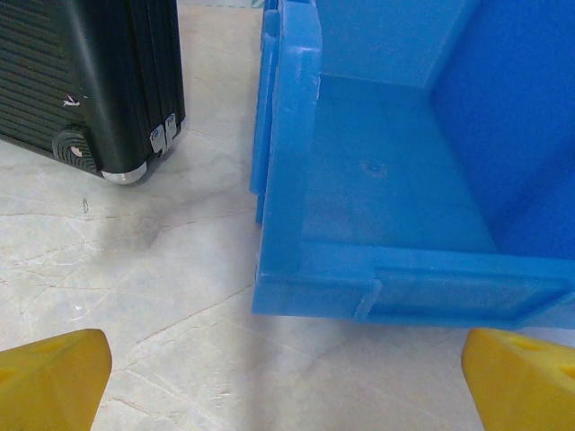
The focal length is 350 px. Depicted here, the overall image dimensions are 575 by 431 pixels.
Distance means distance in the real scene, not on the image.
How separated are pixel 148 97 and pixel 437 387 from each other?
7.10 inches

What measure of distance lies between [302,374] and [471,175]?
6.02 inches

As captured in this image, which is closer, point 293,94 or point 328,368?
point 293,94

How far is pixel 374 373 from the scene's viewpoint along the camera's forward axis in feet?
0.49

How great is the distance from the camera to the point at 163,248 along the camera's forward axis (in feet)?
0.57

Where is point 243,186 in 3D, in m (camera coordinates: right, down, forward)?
(-0.022, -0.018, 0.207)

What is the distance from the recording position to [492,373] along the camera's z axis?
0.08m

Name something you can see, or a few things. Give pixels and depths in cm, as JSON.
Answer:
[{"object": "black briefcase", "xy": [90, 81], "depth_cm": 13.3}]

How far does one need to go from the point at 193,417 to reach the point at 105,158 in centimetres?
11.8

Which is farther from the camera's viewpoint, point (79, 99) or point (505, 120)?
point (505, 120)

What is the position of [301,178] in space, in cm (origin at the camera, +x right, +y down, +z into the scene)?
(0.5, -1.0, 9.4)

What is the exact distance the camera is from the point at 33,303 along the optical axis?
0.485 feet

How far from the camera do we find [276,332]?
0.508 ft

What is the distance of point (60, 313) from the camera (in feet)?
0.48

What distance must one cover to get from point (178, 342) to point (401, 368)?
9.6 cm

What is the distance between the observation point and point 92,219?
0.18m

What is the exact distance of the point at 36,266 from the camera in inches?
6.22

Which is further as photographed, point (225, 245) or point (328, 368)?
point (225, 245)
